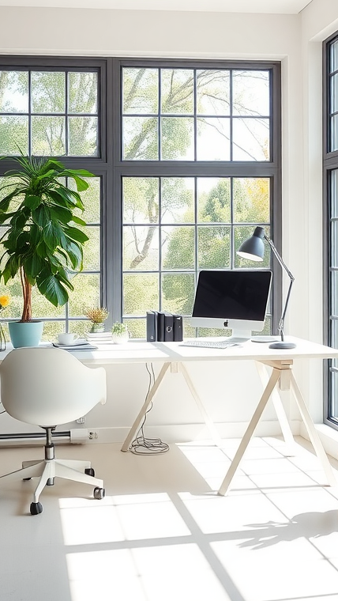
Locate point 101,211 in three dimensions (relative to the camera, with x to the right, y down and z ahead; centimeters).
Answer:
(-47, -62, 471)

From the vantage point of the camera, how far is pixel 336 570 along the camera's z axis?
2.71 m

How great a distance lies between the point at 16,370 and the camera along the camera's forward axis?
3304 mm

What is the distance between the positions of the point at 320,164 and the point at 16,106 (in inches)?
84.1

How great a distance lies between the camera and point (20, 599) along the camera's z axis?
2480 mm

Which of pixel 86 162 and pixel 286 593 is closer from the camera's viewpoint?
pixel 286 593

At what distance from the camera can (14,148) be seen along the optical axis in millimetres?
4581

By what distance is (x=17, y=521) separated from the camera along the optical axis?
3.23m

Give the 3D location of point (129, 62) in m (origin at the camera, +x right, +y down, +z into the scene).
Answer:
(-0.28, -1.68, 4.69)

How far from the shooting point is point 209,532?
10.2 feet

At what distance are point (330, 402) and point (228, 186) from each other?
1669 mm

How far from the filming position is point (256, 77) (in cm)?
489

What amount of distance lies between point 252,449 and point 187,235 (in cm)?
154

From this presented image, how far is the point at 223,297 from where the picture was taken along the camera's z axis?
4246 mm

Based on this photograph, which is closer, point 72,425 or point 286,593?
point 286,593

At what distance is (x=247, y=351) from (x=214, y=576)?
136 cm

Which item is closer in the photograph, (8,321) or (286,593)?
(286,593)

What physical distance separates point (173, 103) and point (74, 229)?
131 centimetres

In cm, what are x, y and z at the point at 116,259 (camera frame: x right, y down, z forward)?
(-37, -29, 471)

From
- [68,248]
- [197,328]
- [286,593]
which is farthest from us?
[197,328]

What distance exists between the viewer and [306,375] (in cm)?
474

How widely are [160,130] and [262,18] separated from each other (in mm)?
1063

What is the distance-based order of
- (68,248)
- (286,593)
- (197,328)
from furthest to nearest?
(197,328), (68,248), (286,593)
